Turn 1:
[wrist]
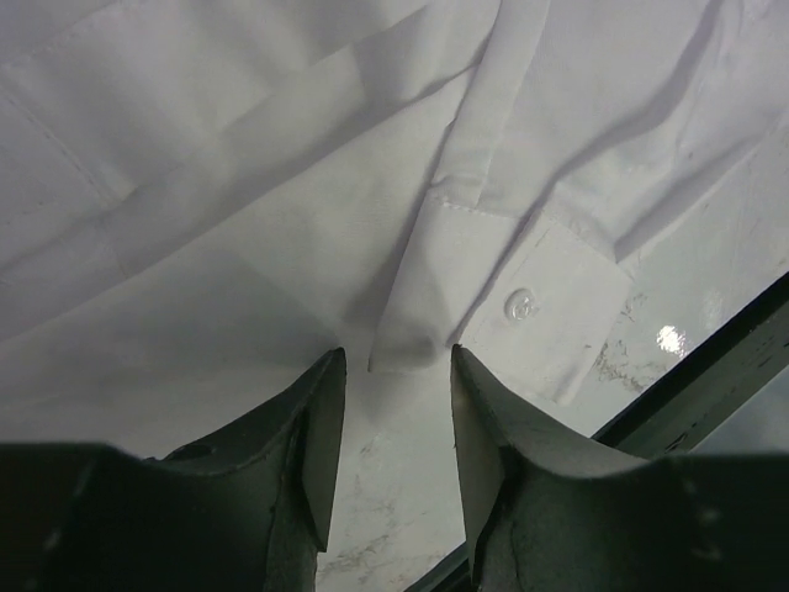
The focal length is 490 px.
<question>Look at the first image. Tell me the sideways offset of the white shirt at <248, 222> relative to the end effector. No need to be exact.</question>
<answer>Left by 0.04 metres</answer>
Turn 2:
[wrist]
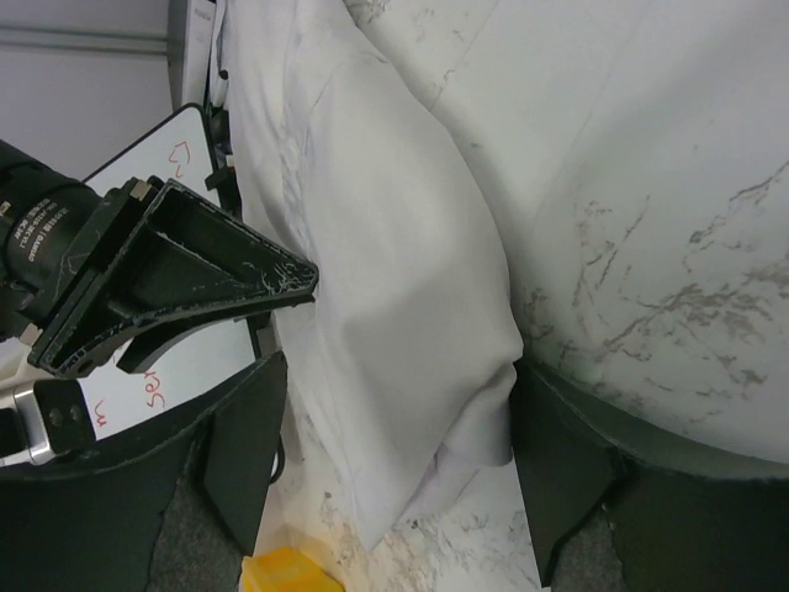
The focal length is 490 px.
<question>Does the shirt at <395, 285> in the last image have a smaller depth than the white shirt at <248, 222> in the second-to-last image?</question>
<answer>Nope</answer>
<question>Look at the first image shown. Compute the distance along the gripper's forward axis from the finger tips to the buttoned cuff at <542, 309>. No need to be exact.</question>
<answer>0.04 metres</answer>
